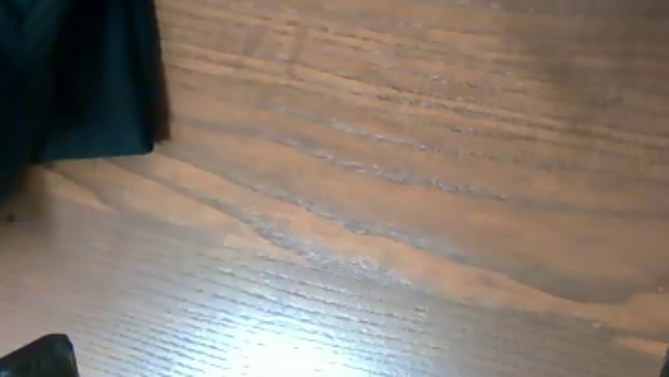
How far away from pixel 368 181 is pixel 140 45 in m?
0.137

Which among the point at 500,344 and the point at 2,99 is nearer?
the point at 500,344

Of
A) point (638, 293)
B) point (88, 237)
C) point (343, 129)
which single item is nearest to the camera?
point (638, 293)

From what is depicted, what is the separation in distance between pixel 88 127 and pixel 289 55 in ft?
0.357

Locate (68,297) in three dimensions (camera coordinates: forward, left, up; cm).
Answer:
(31.7, 13.5, -5.5)

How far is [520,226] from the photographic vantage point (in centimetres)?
26.5

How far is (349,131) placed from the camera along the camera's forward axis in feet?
0.936

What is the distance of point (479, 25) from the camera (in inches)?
10.72

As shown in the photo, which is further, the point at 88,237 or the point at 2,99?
the point at 88,237

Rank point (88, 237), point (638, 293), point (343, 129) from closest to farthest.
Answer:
point (638, 293) → point (343, 129) → point (88, 237)

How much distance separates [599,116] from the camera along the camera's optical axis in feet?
0.848

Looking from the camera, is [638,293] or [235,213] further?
[235,213]

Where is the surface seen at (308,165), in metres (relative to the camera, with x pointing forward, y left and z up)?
(0.290, 0.012, 0.011)

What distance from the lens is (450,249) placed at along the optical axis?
0.272 meters

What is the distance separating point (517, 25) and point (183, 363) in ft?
0.738

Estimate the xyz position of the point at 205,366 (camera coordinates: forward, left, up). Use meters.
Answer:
(0.298, 0.061, -0.085)

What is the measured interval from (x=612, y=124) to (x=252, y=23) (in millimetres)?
176

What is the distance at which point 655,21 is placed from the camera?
254 mm

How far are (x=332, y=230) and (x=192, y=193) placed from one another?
7.3 centimetres

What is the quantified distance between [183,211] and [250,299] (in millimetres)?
55

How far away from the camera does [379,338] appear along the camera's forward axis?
0.278 meters

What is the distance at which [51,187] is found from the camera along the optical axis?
32.2 centimetres

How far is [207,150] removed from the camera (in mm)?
302
